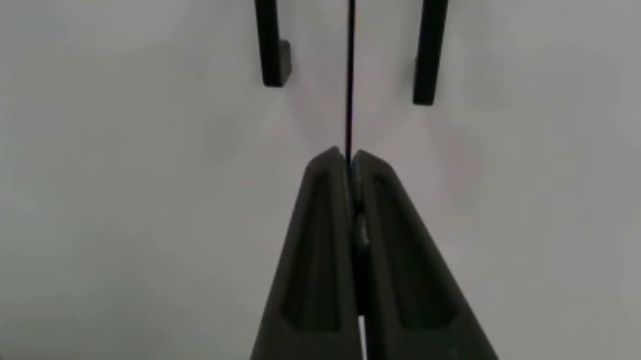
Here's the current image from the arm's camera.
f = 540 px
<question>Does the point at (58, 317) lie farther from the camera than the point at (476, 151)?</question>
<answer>Yes.</answer>
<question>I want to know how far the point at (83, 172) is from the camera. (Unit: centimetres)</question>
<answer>About 38.2 centimeters.</answer>
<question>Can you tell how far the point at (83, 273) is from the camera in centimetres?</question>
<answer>About 46.4 centimeters.</answer>
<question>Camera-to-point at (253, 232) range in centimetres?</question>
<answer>About 39.3 centimeters.</answer>
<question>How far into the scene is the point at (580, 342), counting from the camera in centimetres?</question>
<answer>About 42.0 centimeters.</answer>
